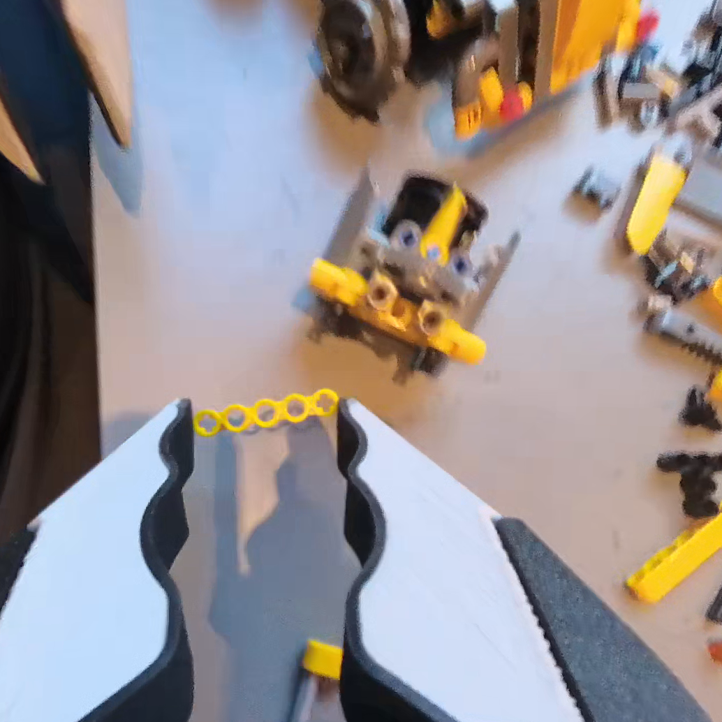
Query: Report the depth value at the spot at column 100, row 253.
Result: 189 millimetres.
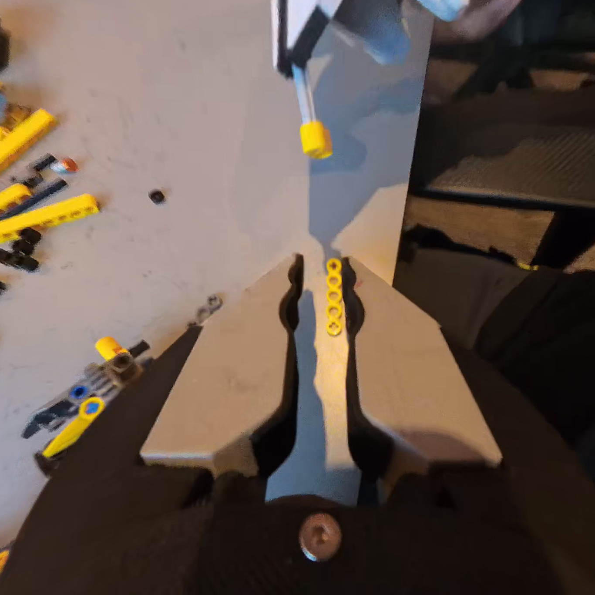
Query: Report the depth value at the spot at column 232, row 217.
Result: 202 millimetres.
